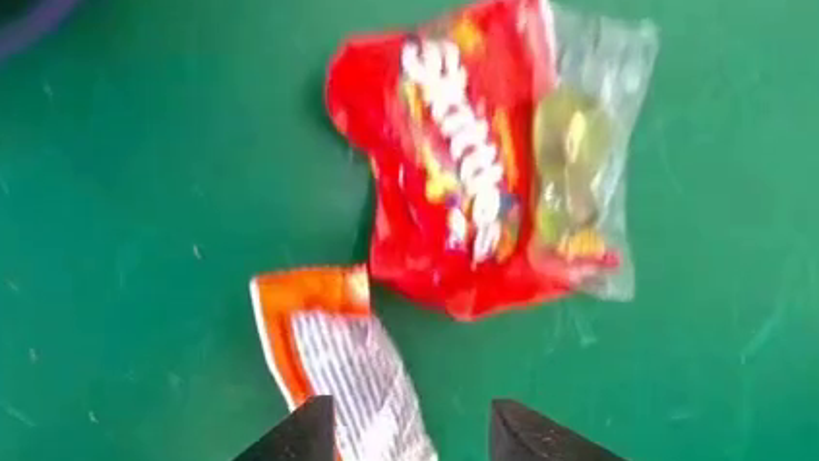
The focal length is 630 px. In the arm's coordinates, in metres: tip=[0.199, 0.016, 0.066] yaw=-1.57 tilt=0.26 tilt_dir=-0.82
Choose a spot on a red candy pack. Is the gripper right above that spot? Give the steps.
Red candy pack: pixel (479, 146)
Going straight down, the gripper lands at: (359, 355)
Offset right in the image ≈ 0.032 m
Offset up in the image ≈ 0.052 m
Image right, in the arm's axes = (cos(yaw), sin(yaw)) = (cos(-1.57), sin(-1.57)) = (0.001, -1.000)
Image up, in the arm's axes = (-sin(yaw), cos(yaw)) = (1.000, 0.001)
Move = offset right · image right + offset up · image up = 0.032 · (0.001, -1.000) + 0.052 · (1.000, 0.001) = (0.052, -0.032) m
Target = tip + move = (0.199, 0.016) + (0.052, -0.032) = (0.251, -0.016) m
Distance to move = √(0.052² + (-0.032)²) = 0.061 m
Lined up (within 0.02 m)? 0.061 ≥ 0.02, so no
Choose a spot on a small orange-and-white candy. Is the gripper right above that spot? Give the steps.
Small orange-and-white candy: pixel (343, 380)
Going straight down, the gripper lands at: (359, 355)
Offset right in the image ≈ -0.004 m
Offset up in the image ≈ -0.007 m
Image right, in the arm's axes = (cos(yaw), sin(yaw)) = (cos(-1.57), sin(-1.57)) = (0.001, -1.000)
Image up, in the arm's axes = (-sin(yaw), cos(yaw)) = (1.000, 0.001)
Move = offset right · image right + offset up · image up = -0.004 · (0.001, -1.000) + (-0.007) · (1.000, 0.001) = (-0.007, 0.004) m
Target = tip + move = (0.199, 0.016) + (-0.007, 0.004) = (0.192, 0.020) m
Distance to move = √((-0.007)² + 0.004²) = 0.008 m
Lined up (within 0.02 m)? 0.008 < 0.02, so yes
